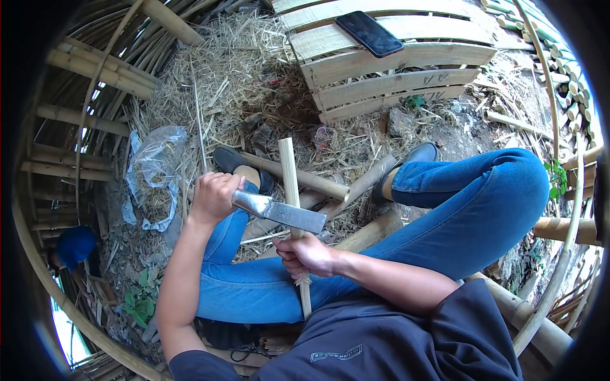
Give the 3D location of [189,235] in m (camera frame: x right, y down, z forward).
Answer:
(-0.212, 0.068, 0.291)

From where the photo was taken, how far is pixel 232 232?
0.481m

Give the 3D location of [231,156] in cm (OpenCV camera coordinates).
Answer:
(-28.1, -14.6, 65.3)

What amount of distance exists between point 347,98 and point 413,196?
32.5 centimetres

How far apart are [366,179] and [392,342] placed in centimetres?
47.5

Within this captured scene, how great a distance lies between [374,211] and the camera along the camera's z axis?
60.8 cm

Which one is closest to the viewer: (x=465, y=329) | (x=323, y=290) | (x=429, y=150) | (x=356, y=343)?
(x=465, y=329)

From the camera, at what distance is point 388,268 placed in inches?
11.32

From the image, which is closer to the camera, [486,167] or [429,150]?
[486,167]

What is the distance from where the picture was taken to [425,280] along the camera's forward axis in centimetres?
25.4

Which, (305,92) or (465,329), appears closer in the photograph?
(465,329)

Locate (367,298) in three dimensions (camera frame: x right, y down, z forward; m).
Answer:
(0.112, 0.201, 0.337)

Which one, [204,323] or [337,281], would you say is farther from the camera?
[204,323]

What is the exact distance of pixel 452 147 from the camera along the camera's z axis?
0.574 meters

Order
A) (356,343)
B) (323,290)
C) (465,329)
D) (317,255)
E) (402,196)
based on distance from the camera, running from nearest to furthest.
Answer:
(465,329), (356,343), (317,255), (323,290), (402,196)

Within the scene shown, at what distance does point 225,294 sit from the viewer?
338mm

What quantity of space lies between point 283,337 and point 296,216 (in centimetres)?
49.3

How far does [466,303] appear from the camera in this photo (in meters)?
0.166

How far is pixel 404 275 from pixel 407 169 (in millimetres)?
291

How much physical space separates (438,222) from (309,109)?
57.3 cm

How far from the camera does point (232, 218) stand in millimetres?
496

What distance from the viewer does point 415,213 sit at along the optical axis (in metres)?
0.583

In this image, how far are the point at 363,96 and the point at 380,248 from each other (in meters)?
0.421
